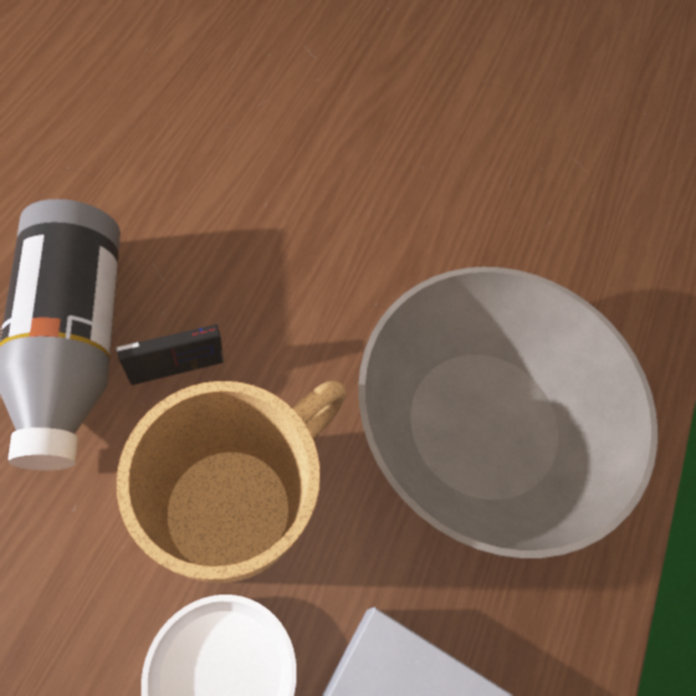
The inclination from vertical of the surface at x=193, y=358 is 0 deg.
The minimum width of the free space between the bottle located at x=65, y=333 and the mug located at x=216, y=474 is 39 mm.
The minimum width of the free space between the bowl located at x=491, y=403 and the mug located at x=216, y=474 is 7 mm.
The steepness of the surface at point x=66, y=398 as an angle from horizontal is 47 deg.
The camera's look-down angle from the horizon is 64 deg.
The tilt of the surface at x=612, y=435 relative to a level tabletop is 52 deg.
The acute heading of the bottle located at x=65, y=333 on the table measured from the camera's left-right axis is 86 deg.
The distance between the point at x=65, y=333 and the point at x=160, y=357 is 49 mm.
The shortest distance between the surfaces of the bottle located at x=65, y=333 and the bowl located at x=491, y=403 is 132 mm.
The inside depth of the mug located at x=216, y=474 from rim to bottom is 79 mm.
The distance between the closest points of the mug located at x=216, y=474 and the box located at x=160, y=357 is 45 mm.
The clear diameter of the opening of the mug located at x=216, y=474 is 75 mm.
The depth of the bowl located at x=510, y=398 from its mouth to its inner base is 42 mm.
